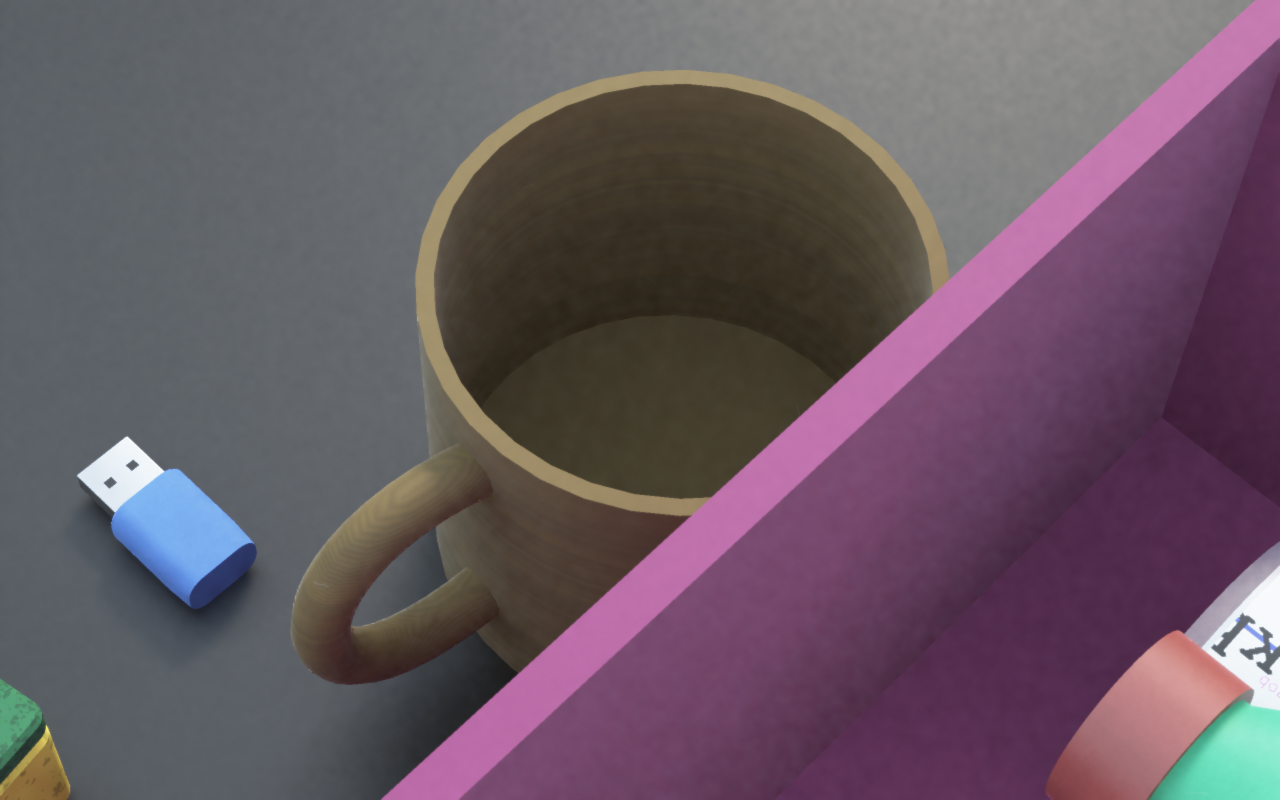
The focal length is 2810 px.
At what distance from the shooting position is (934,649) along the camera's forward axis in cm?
50.5

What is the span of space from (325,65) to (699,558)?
226 mm

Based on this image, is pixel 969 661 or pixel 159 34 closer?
pixel 969 661

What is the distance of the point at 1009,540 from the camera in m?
0.501

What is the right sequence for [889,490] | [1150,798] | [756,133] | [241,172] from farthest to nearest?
[241,172]
[756,133]
[889,490]
[1150,798]

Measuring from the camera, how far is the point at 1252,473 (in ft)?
1.710

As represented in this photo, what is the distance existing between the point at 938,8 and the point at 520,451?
0.621ft

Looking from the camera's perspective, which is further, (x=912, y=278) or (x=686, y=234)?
(x=686, y=234)

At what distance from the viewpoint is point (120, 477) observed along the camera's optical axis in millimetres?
516

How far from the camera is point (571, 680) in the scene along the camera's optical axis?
0.371m

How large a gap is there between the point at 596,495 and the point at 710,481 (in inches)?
3.42

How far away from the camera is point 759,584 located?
15.87 inches

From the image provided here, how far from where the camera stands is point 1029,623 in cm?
50.8

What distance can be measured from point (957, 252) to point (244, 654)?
0.527 ft

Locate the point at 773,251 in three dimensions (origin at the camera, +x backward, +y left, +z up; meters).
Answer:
(-0.514, -0.024, 0.027)

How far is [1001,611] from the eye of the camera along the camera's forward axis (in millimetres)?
509

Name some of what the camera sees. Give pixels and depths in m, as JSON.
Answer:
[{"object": "plug", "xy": [168, 524], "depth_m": 0.507}]

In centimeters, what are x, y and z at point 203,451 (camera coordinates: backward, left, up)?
(-52.7, 8.2, -1.0)
